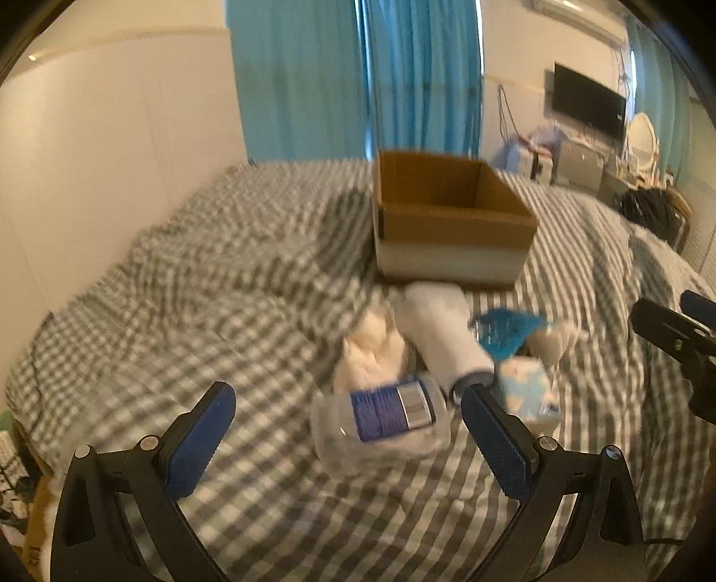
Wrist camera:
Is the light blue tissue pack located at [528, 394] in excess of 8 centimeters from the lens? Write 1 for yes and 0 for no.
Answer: 1
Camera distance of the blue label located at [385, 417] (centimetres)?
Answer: 16.1 centimeters
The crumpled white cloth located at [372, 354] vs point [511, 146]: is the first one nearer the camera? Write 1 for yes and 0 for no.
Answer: 1
